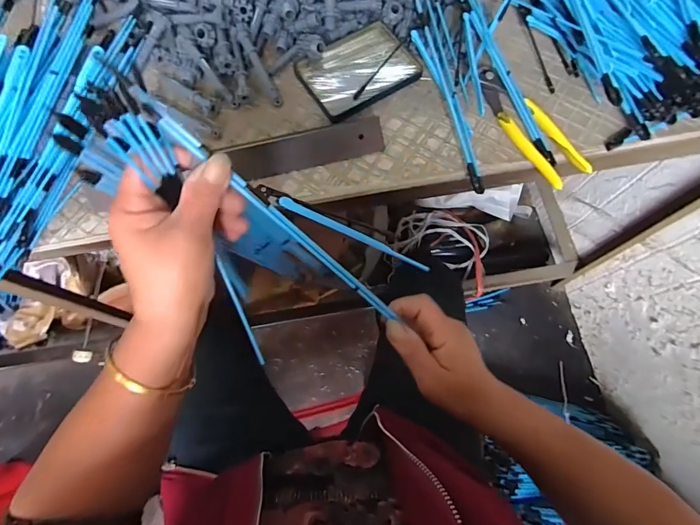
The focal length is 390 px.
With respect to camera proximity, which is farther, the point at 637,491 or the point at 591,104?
the point at 591,104

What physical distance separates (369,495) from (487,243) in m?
1.016

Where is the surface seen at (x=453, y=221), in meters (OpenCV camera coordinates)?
(0.306, -0.121, 1.168)

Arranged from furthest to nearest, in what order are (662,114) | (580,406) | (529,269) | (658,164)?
(529,269), (580,406), (658,164), (662,114)

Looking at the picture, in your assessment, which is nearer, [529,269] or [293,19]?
[293,19]

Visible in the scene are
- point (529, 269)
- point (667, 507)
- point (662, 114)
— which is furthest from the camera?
point (529, 269)

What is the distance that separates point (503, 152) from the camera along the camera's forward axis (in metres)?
0.428

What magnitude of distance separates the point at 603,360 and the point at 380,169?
97.1cm

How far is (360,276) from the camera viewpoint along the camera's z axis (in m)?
1.101

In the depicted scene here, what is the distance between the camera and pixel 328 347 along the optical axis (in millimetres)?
1147

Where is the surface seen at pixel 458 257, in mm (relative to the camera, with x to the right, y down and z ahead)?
(316, -14, 1149)

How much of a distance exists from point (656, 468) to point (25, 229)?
49.03 inches

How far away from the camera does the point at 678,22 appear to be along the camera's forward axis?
39.0 centimetres

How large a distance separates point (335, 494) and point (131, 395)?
162mm

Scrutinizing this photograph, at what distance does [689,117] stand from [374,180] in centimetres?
35.7

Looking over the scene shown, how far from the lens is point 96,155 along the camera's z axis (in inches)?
8.92

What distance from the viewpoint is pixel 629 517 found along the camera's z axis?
0.943ft

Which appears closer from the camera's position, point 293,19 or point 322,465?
point 322,465

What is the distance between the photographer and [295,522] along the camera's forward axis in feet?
0.864

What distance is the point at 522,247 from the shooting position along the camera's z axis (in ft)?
4.039

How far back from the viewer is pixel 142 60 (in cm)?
47.0

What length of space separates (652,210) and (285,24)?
31.84 inches

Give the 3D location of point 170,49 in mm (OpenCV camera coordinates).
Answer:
(-220, -261, 483)
